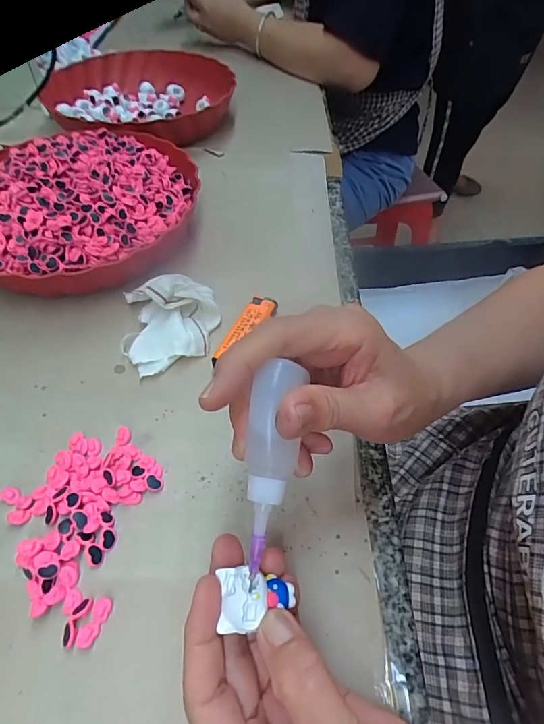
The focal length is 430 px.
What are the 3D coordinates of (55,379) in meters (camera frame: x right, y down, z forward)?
(-0.168, 0.014, 0.334)

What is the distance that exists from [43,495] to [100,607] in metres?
0.080

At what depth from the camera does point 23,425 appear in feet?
1.017

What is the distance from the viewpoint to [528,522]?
213mm

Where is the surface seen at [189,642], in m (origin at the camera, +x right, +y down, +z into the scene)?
(-0.033, 0.114, 0.174)

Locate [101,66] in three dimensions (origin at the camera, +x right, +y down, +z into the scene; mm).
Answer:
(-261, -454, 660)

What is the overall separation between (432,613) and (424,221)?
3.292ft

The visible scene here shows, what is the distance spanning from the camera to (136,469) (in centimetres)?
28.2

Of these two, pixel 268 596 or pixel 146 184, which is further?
pixel 146 184

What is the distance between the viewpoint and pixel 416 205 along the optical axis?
1044mm

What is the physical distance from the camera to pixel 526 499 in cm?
22.1

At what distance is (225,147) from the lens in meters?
0.553

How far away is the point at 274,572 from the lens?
0.199 meters

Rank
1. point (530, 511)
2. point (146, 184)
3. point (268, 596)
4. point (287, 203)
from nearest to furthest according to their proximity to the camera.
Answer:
point (268, 596)
point (530, 511)
point (146, 184)
point (287, 203)

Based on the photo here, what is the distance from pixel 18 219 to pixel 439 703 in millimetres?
477

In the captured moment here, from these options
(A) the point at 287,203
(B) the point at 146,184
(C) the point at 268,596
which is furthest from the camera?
(A) the point at 287,203

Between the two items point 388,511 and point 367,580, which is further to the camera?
point 388,511

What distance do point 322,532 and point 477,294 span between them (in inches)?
24.06

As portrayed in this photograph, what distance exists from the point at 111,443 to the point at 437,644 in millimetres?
255

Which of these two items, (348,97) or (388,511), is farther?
(348,97)

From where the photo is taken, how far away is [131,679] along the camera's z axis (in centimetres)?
21.9

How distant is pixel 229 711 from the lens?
16.8 cm

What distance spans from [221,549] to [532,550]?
5.79 inches
